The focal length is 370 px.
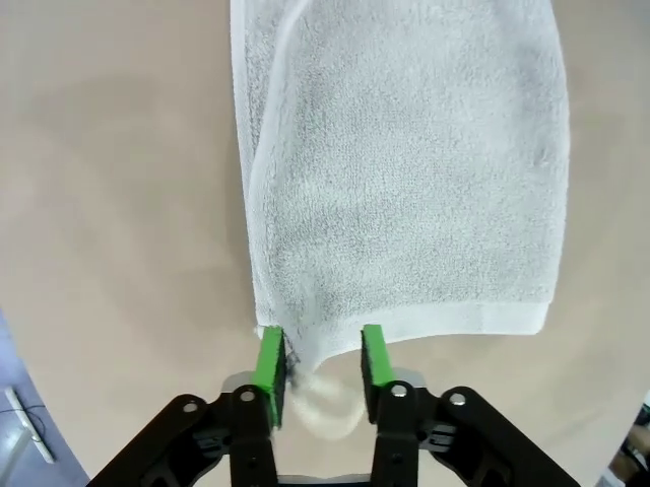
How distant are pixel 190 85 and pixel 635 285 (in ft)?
1.131

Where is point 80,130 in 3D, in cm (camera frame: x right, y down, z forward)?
(-12.2, -6.1, 15.1)

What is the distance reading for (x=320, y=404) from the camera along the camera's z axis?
220 mm

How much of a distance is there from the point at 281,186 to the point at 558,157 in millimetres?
160

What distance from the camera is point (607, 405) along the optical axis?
27.6 centimetres

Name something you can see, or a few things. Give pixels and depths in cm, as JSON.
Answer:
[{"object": "towel", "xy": [406, 183], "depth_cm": 17.9}]

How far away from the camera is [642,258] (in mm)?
218

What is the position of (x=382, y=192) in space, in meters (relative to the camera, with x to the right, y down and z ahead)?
(0.029, -0.029, 0.179)

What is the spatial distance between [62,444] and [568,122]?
6.890 ft

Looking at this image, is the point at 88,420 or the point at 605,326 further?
the point at 605,326

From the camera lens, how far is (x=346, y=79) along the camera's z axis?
159mm

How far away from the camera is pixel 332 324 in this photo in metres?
0.200

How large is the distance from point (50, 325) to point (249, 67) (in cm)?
19.1

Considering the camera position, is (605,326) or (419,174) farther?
(605,326)

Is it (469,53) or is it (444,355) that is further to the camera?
(444,355)

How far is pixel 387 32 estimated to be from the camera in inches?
6.00

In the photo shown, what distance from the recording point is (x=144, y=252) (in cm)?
17.6

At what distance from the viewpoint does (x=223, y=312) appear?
0.191 m
